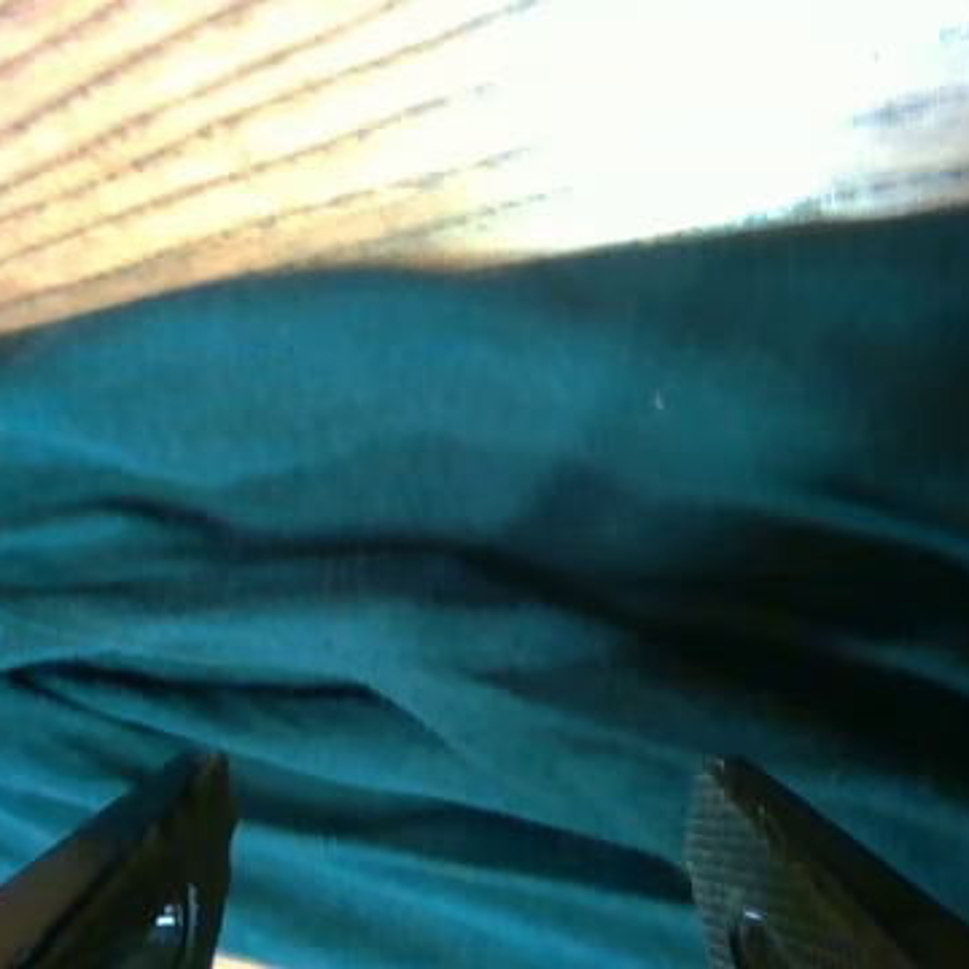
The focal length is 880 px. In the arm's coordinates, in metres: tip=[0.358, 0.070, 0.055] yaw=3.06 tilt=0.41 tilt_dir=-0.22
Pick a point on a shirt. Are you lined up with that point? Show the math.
Shirt: pixel (547, 539)
Where the gripper would land: (605, 566)
Gap right in the picture: about -0.010 m
Gap up in the picture: about 0.003 m
Picture right, in the arm's axes = (cos(yaw), sin(yaw)) = (cos(3.06), sin(3.06)) = (-0.997, 0.082)
Picture up, in the arm's axes = (-sin(yaw), cos(yaw)) = (-0.082, -0.997)
Move = gap right * picture right + gap up * picture up = -0.010 * (-0.997, 0.082) + 0.003 * (-0.082, -0.997) = (0.010, -0.004) m
Target = tip + move = (0.358, 0.070) + (0.010, -0.004) = (0.368, 0.066) m
Length of the move = sqrt(0.010^2 + (-0.004)^2) = 0.011 m
Lined up (within 0.02 m)? 0.011 < 0.02, so yes
